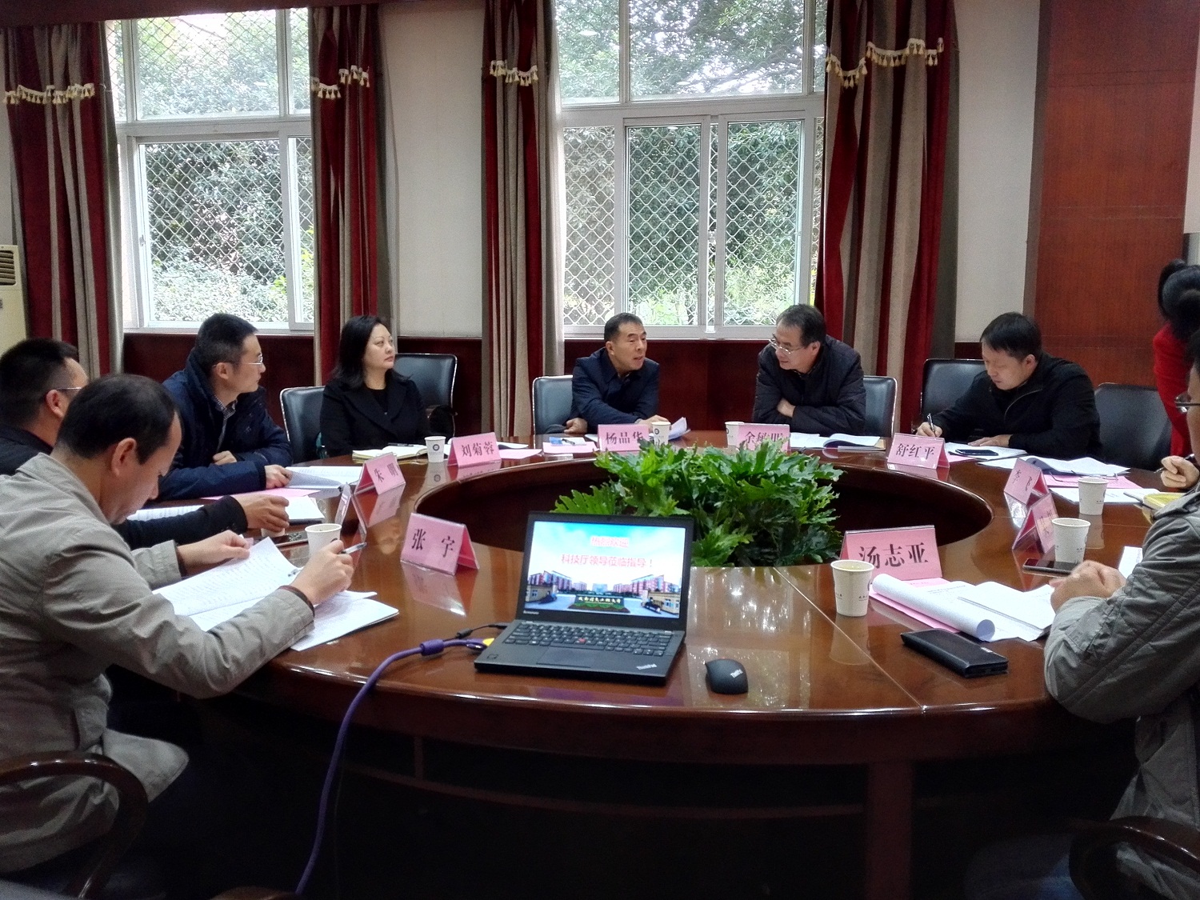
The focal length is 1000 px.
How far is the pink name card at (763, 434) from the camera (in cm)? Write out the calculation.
Edges: (737, 435), (789, 437)
Actual size ~ 20.8 cm
Size in the image = sqrt((789 - 737)**2 + (437 - 435)**2) = 52 px
Depth = focal length * actual size / size in the image = 1000 * 20.8 / 52 = 400.0 cm
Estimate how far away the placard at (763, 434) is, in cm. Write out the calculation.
Edges: (737, 435), (789, 438)
Actual size ~ 20.8 cm
Size in the image = sqrt((789 - 737)**2 + (438 - 435)**2) = 52 px
Depth = focal length * actual size / size in the image = 1000 * 20.8 / 52 = 400.0 cm
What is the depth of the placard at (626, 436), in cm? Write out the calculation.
Edges: (598, 437), (649, 436)
Actual size ~ 20.9 cm
Size in the image = sqrt((649 - 598)**2 + (437 - 436)**2) = 51 px
Depth = focal length * actual size / size in the image = 1000 * 20.9 / 51 = 409.8 cm
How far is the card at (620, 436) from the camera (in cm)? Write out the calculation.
Edges: (597, 436), (649, 435)
Actual size ~ 21.1 cm
Size in the image = sqrt((649 - 597)**2 + (436 - 435)**2) = 52 px
Depth = focal length * actual size / size in the image = 1000 * 21.1 / 52 = 405.8 cm
